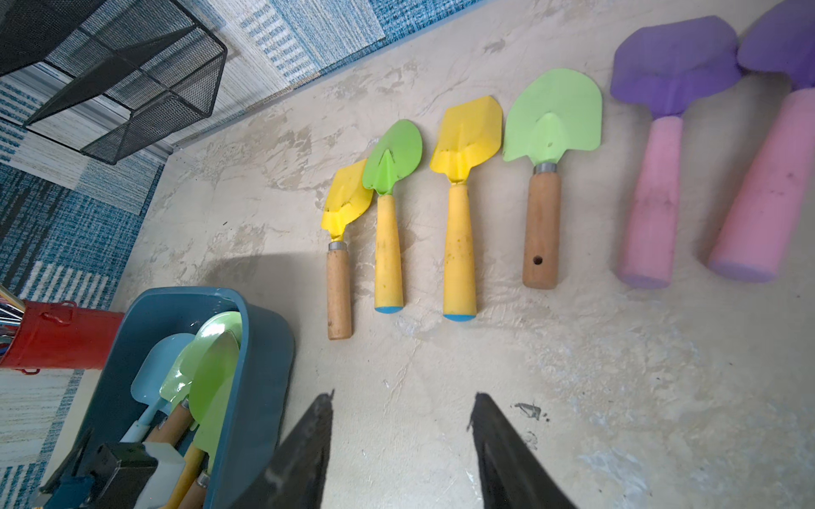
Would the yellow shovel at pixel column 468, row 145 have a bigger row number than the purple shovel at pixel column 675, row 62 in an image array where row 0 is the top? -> yes
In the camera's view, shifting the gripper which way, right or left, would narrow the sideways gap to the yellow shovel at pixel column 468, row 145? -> right
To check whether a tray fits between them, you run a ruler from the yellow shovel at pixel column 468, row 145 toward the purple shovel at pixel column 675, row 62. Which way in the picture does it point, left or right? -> right
